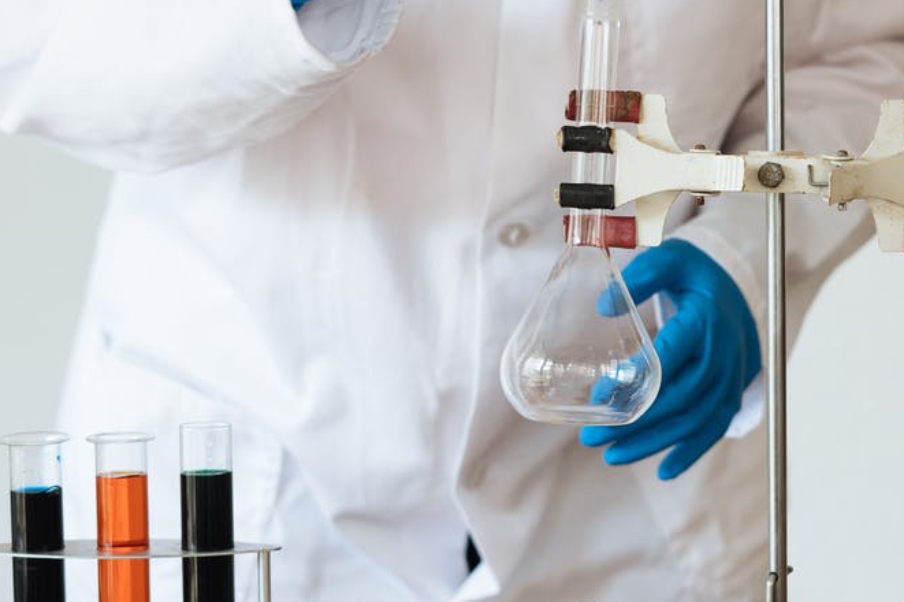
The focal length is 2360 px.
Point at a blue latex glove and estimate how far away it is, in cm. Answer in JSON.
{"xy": [685, 359], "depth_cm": 142.2}
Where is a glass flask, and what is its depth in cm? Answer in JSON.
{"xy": [584, 282], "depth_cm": 115.7}
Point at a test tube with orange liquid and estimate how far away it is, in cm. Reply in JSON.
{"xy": [126, 571], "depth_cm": 114.8}
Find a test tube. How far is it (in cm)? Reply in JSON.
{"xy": [209, 571], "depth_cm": 115.8}
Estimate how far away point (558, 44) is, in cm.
154.0
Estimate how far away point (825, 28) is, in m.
1.702
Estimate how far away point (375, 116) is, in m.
1.564
